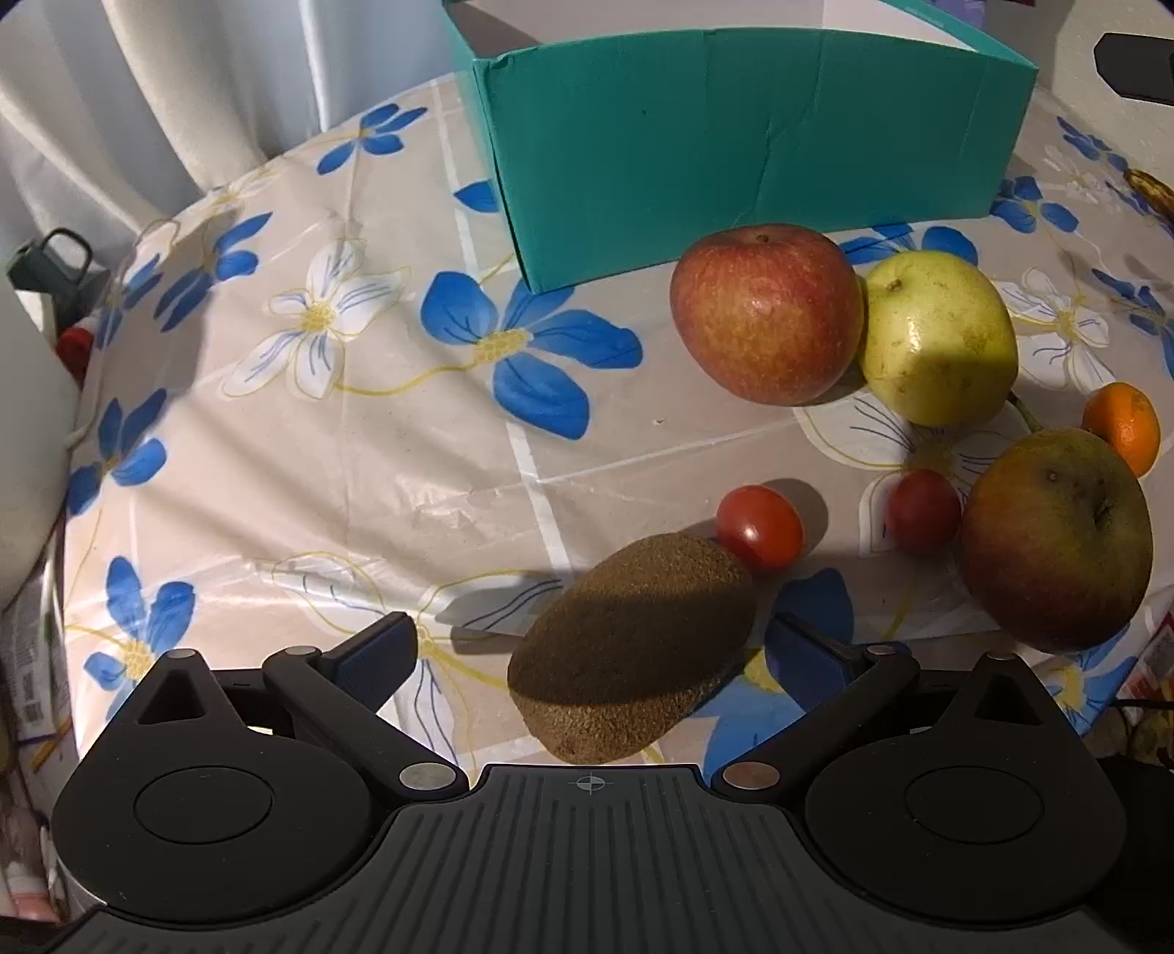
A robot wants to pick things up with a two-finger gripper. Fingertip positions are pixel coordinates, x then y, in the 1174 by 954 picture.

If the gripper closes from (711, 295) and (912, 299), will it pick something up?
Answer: No

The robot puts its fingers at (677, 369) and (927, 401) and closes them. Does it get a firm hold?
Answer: No

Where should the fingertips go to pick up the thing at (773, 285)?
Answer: [[643, 291], [879, 332]]

